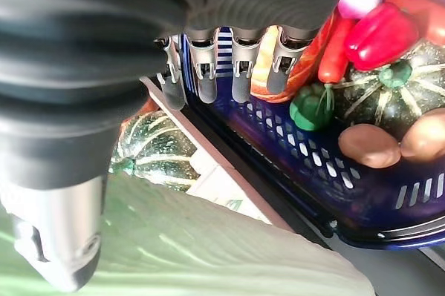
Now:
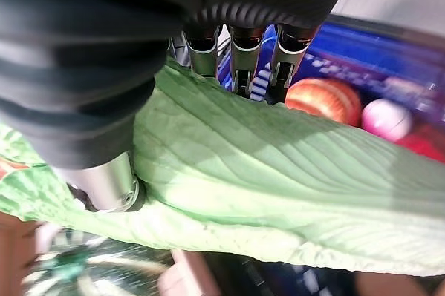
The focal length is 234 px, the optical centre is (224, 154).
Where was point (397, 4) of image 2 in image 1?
out of view
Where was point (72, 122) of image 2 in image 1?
on the gripper
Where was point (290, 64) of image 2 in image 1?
on the gripper
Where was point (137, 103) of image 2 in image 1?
on the gripper
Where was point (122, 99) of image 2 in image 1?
on the gripper
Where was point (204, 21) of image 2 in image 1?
on the gripper
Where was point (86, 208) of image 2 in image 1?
on the gripper
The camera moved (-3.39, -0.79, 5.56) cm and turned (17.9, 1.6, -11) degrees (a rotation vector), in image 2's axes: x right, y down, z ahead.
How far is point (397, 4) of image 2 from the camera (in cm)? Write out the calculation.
Same point in image 1: out of view, so can't triangulate
Depth ≈ 55.9 cm
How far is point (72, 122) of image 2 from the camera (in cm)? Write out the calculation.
Same point in image 1: it moves with the camera, so can't triangulate
Depth ≈ 4.9 cm
